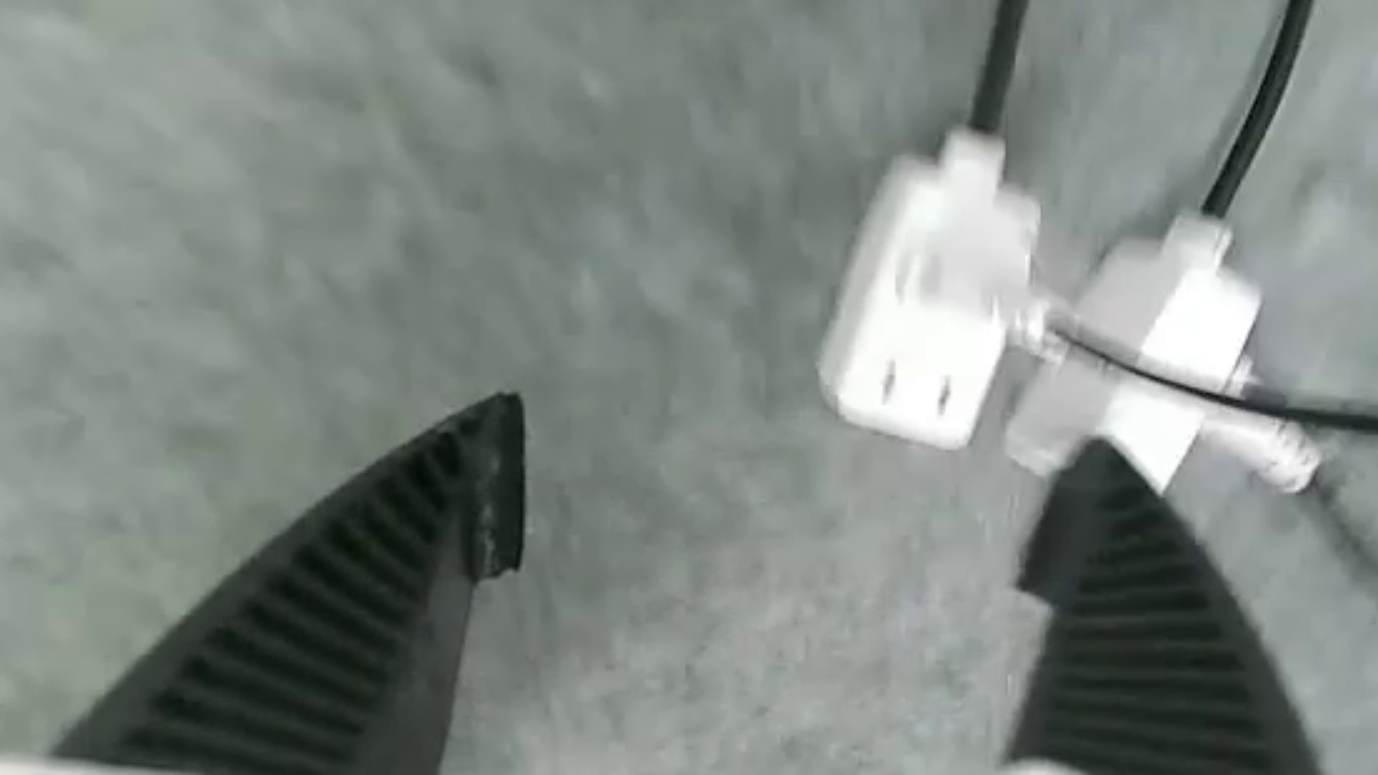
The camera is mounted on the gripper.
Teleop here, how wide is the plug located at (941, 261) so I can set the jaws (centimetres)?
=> Approx. 3.4 centimetres
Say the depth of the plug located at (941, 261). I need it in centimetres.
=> Approx. 22.6 centimetres
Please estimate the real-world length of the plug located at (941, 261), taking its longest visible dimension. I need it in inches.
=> Approx. 2.5 inches
